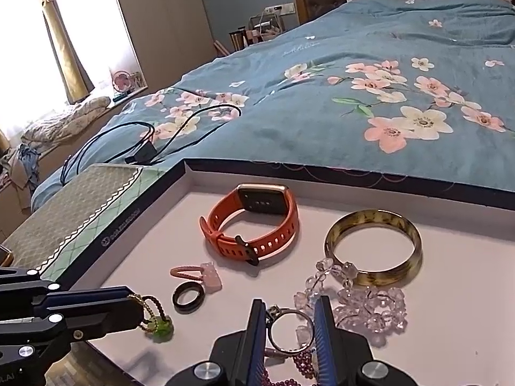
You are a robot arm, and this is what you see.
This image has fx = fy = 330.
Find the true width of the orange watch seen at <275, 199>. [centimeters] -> Approx. 6.6 cm.
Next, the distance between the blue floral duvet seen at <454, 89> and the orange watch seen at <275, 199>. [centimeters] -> Approx. 58.9 cm.
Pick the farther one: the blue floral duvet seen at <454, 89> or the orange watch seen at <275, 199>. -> The blue floral duvet.
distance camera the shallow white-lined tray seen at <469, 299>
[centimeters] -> Approx. 16.4 cm.
